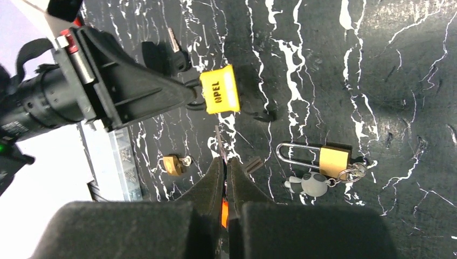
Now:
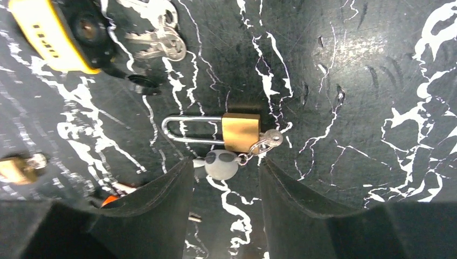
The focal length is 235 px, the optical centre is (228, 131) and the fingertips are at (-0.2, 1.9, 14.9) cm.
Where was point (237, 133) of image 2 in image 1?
[331, 161]
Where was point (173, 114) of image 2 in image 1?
[286, 141]
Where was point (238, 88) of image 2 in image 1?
[336, 129]
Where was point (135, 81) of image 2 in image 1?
[265, 117]
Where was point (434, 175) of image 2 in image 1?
out of view
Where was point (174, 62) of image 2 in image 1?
[294, 107]
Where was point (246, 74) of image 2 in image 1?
[344, 119]
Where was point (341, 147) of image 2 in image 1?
[424, 191]
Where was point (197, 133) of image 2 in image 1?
[300, 158]
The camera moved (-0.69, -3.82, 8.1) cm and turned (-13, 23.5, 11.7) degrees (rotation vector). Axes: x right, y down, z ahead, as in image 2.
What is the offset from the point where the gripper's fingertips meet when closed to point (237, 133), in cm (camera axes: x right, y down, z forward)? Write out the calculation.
In image 1: (331, 161)
Lens distortion: small
Without the rotation = (331, 161) rotated by (13, -23.5, -11.7) degrees = (227, 96)
Parallax in y = 96 - 133 = -37 px
Pixels from centre = 96 - 131 = -35 px
Depth = (focal length × move down - pixels from centre × move ahead) / parallax = (235 × (-3.82) - (-35) × 8.1) / (-37) = (-897.7 - (-283.5)) / (-37) = -614.2 / (-37) = 16.6 cm
Right of the camera = (x - centre x) × depth / focal length = (237 - 228) × 16.6 / 235 = 0.6 cm
Down from the camera = (y - centre y) × depth / focal length = (133 - 131) × 16.6 / 235 = 0.1 cm
Offset = (right, down, depth) - fingertips = (0.6, 0.1, 16.6) - (-0.2, 1.9, 14.9) = (0.8, -1.8, 1.7) cm
If I closed now, would that point be between the fingertips? no
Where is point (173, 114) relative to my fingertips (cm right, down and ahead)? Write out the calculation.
In image 1: (286, 141)
Lens distortion: small
Without the rotation = (286, 141) rotated by (13, -23.5, -11.7) degrees = (184, 85)
Parallax in y = 85 - 114 = -29 px
Pixels from centre = 85 - 131 = -46 px
Depth = (focal length × move down - pixels from centre × move ahead) / parallax = (235 × (-3.82) - (-46) × 8.1) / (-29) = (-897.7 - (-372.6)) / (-29) = -525.1 / (-29) = 18.1 cm
Right of the camera = (x - centre x) × depth / focal length = (173 - 228) × 18.1 / 235 = -4.2 cm
Down from the camera = (y - centre y) × depth / focal length = (114 - 131) × 18.1 / 235 = -1.3 cm
Offset = (right, down, depth) - fingertips = (-4.2, -1.3, 18.1) - (-0.2, 1.9, 14.9) = (-4.0, -3.2, 3.2) cm
If I closed now, would that point be between the fingertips? no
